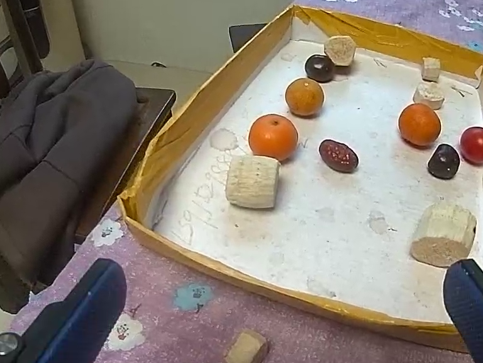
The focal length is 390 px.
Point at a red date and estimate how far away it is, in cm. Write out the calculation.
Position in the image: (338, 155)
Edges: (320, 144), (356, 168)
Apparent size = sqrt((356 - 320)**2 + (168 - 144)**2) = 43 px
True size ~ 3.1 cm
Distance from the camera = focal length * true size / apparent size = 390 * 3.1 / 43 = 28.1 cm
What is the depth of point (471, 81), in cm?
38.3
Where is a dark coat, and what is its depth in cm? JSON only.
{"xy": [38, 157], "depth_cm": 56.9}
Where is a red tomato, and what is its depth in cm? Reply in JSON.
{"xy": [478, 145], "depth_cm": 27.8}
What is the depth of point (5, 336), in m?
0.063
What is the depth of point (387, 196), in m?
0.261
